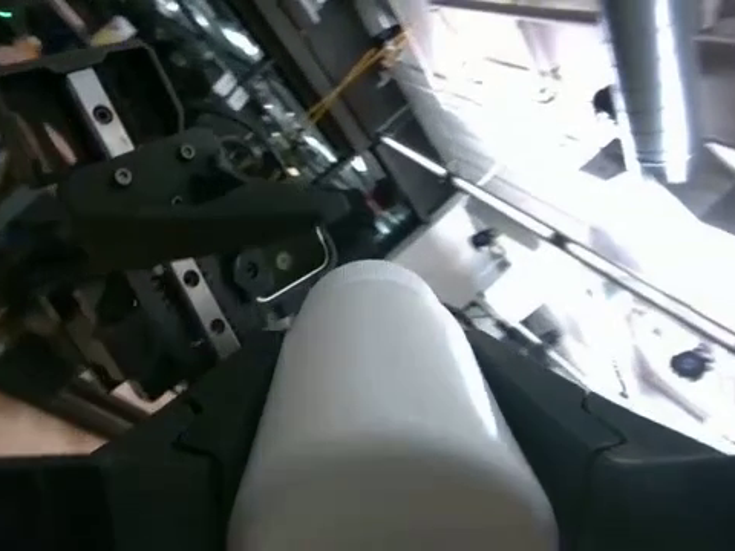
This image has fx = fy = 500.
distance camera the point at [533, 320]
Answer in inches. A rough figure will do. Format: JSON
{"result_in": 181}
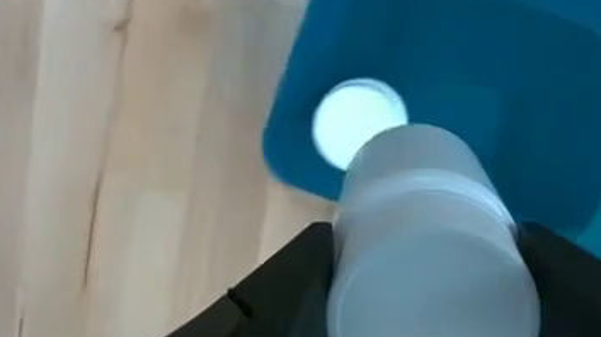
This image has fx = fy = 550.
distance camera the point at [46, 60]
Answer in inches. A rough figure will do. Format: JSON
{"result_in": 13}
